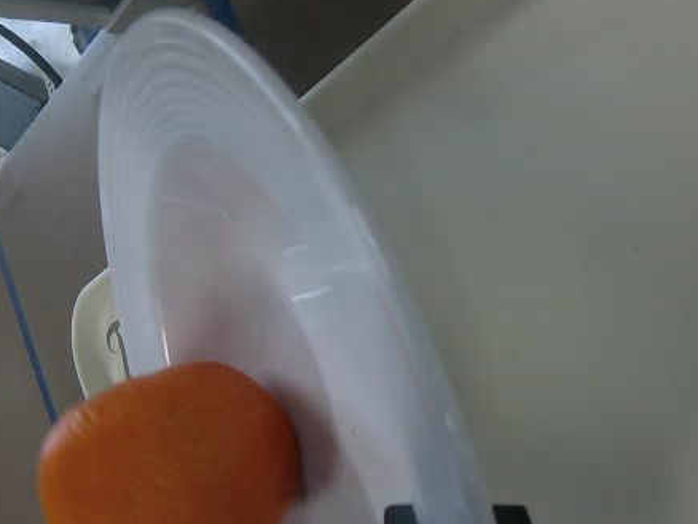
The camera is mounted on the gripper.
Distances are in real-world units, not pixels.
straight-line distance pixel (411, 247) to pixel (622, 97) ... 2.9 in.
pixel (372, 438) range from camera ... 7.6 in.
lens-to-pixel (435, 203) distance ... 8.1 in.
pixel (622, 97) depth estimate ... 6.5 in.
